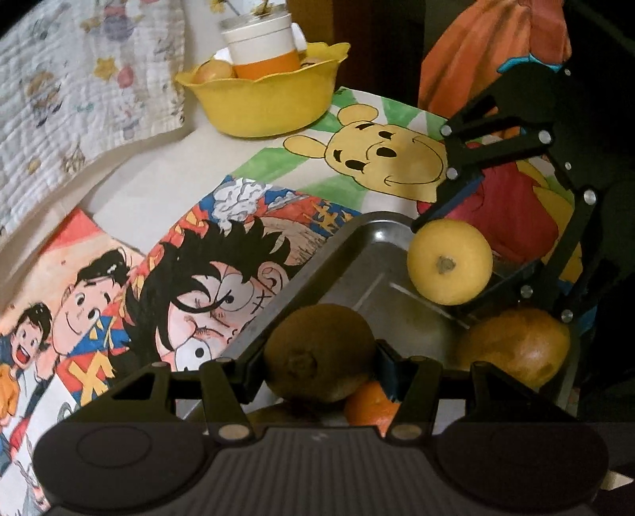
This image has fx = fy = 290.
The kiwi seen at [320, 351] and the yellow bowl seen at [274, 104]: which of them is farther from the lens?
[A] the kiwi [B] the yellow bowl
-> B
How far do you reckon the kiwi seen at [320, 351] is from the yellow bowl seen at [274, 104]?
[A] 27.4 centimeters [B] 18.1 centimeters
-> A
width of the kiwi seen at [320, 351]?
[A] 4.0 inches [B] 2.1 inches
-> B
